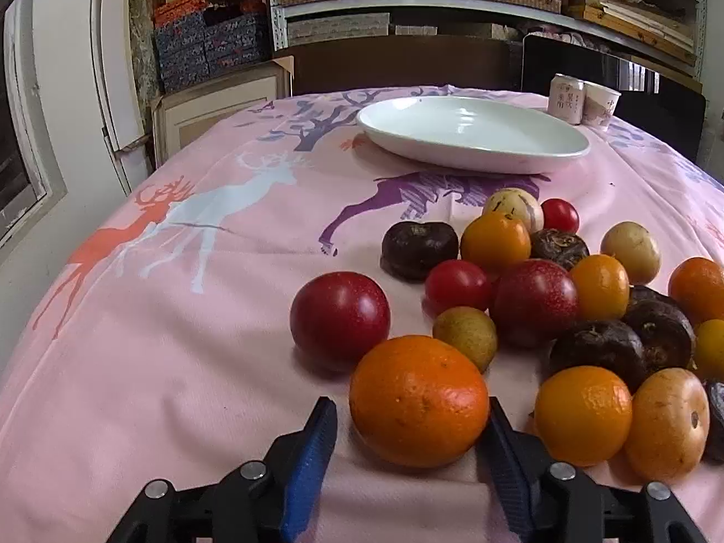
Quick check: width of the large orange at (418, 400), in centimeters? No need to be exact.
Approximately 4 cm.

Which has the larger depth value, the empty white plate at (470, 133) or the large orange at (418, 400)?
The empty white plate.

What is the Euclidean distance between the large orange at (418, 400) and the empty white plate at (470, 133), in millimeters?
Approximately 370 mm.

